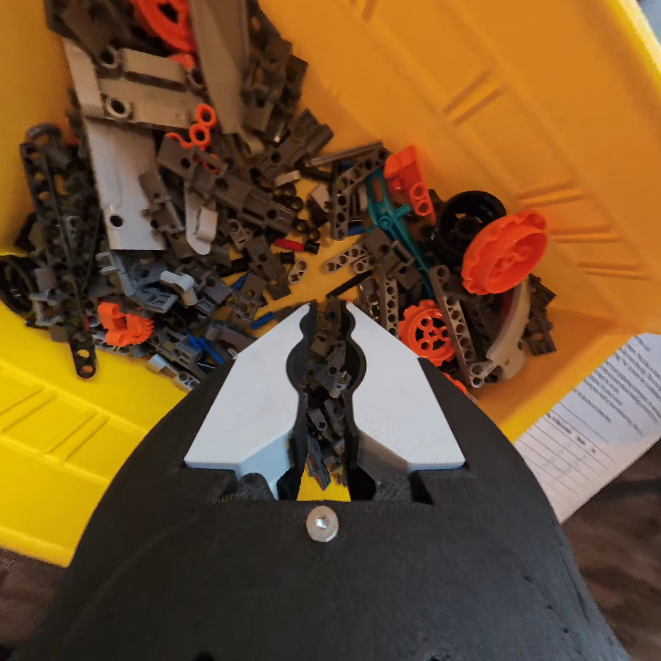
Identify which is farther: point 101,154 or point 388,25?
point 101,154

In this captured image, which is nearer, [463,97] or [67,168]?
[463,97]

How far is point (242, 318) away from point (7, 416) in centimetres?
10.1

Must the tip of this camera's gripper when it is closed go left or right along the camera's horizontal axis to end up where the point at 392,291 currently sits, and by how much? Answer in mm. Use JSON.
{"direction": "right", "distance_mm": 37}

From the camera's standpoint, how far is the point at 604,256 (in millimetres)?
114

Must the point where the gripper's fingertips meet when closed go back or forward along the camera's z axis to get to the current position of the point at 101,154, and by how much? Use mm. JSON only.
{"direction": "back", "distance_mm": 37}

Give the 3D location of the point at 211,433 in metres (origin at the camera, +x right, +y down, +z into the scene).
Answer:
(-0.030, 0.026, 0.071)

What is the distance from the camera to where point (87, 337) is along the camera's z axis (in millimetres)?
134

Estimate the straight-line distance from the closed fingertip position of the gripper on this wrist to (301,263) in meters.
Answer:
0.032

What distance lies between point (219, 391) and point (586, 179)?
137 millimetres

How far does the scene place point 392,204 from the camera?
0.145 meters

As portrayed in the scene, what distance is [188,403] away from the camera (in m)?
0.079

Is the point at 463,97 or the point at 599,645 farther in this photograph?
the point at 463,97

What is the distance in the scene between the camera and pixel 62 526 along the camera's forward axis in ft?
0.318

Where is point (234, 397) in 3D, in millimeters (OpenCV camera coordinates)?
(-28, 20, 81)

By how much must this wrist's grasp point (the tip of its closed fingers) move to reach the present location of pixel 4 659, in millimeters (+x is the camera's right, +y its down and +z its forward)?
(-1492, 1521, 1118)

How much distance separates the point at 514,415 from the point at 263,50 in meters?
0.228

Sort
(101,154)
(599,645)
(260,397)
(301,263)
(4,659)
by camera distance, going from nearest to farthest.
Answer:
(599,645) < (260,397) < (101,154) < (301,263) < (4,659)

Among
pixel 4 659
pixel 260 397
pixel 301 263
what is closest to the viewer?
pixel 260 397

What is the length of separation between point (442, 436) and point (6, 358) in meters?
0.181

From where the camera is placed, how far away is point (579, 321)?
0.158m

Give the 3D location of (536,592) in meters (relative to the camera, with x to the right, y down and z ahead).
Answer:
(0.031, 0.040, 0.042)

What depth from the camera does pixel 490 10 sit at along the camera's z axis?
7.0 cm

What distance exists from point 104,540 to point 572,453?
32.1cm

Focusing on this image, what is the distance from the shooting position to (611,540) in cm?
144.9

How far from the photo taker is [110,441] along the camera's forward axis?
0.126 m
